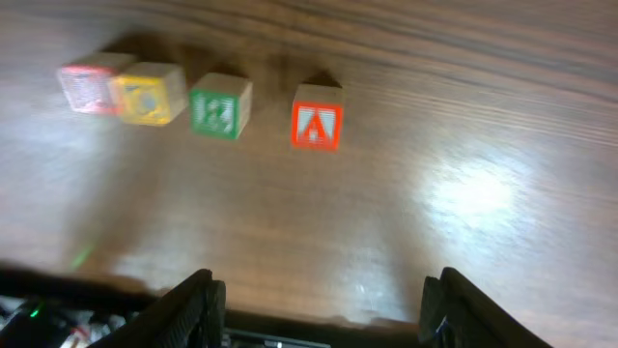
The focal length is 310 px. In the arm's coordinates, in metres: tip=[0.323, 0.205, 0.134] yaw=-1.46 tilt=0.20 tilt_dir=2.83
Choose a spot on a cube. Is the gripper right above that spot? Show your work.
Cube: pixel (151, 86)
Going straight down, the gripper lands at: (323, 123)
Error right in the picture ≈ -0.100 m
Error up in the picture ≈ 0.020 m
Picture right, in the arm's axes = (cos(yaw), sin(yaw)) = (cos(-1.46), sin(-1.46)) = (0.111, -0.994)
Picture up, in the arm's axes = (-sin(yaw), cos(yaw)) = (0.994, 0.111)
Move = error right × picture right + error up × picture up = -0.100 × (0.111, -0.994) + 0.020 × (0.994, 0.111) = (0.009, 0.102) m
Goal = tip + move = (0.323, 0.205) + (0.009, 0.102) = (0.332, 0.307) m
Distance to move = √(0.009² + 0.102²) = 0.102 m
Lined up (within 0.02 m)? 0.102 ≥ 0.02, so no
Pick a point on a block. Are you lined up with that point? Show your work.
Block: pixel (222, 92)
Going straight down, the gripper lands at: (323, 123)
Error right in the picture ≈ -0.060 m
Error up in the picture ≈ 0.016 m
Picture right, in the arm's axes = (cos(yaw), sin(yaw)) = (cos(-1.46), sin(-1.46)) = (0.111, -0.994)
Picture up, in the arm's axes = (-sin(yaw), cos(yaw)) = (0.994, 0.111)
Move = error right × picture right + error up × picture up = -0.060 × (0.111, -0.994) + 0.016 × (0.994, 0.111) = (0.009, 0.061) m
Goal = tip + move = (0.323, 0.205) + (0.009, 0.061) = (0.332, 0.266) m
Distance to move = √(0.009² + 0.061²) = 0.062 m
Lined up (within 0.02 m)? 0.062 ≥ 0.02, so no
